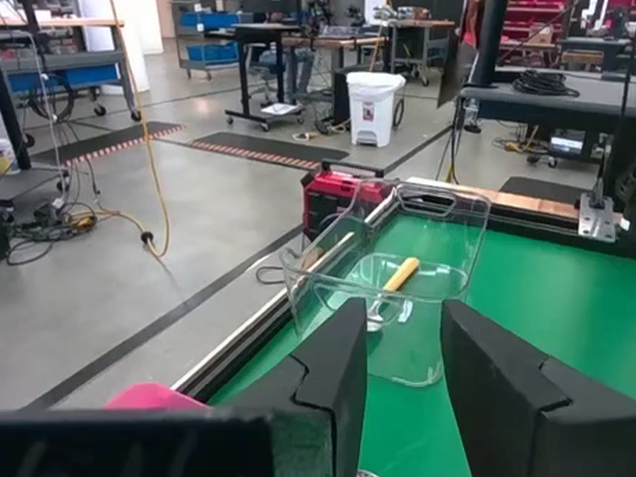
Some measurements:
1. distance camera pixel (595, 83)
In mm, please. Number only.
1072
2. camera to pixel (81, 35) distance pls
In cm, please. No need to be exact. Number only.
424
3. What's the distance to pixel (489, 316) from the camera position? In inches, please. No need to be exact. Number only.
19
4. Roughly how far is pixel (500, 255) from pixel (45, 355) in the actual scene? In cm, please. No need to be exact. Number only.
172
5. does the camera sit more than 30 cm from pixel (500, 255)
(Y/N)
Y
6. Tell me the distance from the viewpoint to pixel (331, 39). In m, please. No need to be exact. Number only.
4.61
